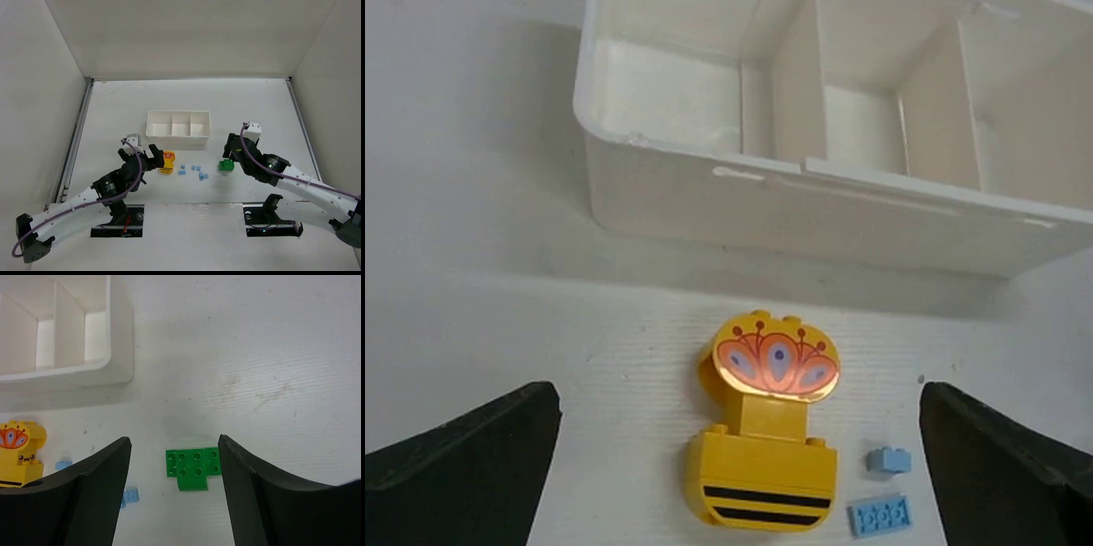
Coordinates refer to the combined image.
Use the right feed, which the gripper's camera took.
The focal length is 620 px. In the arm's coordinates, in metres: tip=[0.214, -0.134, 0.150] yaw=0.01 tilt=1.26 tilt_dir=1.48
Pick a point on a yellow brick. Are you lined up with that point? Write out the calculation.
Yellow brick: at (760, 480)
Spot straight below the gripper: (654, 472)
Offset right in the image: about 0.042 m
Offset up in the image: about -0.005 m
Image right, in the arm's axes = (cos(yaw), sin(yaw)) = (cos(0.01), sin(0.01)) = (1.000, 0.010)
Image up, in the arm's axes = (-sin(yaw), cos(yaw)) = (-0.010, 1.000)
Move = offset right * image right + offset up * image up = 0.042 * (1.000, 0.010) + (-0.005) * (-0.010, 1.000) = (0.042, -0.005) m
Goal = tip + move = (0.214, -0.134) + (0.042, -0.005) = (0.256, -0.139) m
Distance to move = sqrt(0.042^2 + (-0.005)^2) = 0.042 m
Lined up (within 0.02 m)? 0.042 >= 0.02, so no
